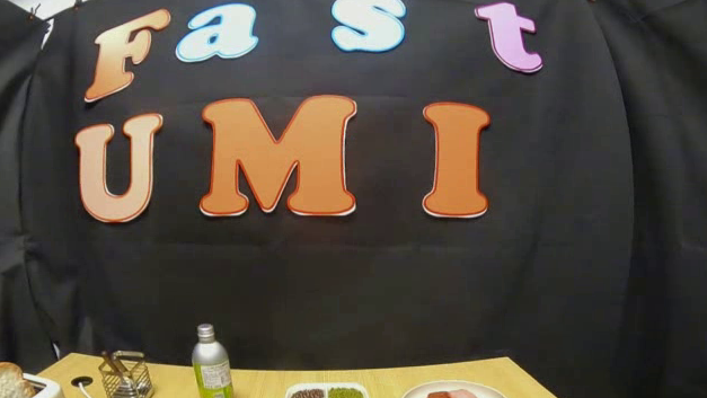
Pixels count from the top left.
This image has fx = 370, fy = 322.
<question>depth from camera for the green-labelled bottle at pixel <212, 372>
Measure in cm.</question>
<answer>About 50 cm.</answer>
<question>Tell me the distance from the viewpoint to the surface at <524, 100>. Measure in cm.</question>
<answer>About 85 cm.</answer>
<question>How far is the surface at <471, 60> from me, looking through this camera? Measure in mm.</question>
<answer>About 846 mm.</answer>
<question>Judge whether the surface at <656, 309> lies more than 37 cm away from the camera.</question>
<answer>Yep.</answer>
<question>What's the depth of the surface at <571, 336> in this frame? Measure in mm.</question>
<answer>About 800 mm.</answer>
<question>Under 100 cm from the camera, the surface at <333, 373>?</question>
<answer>Yep.</answer>
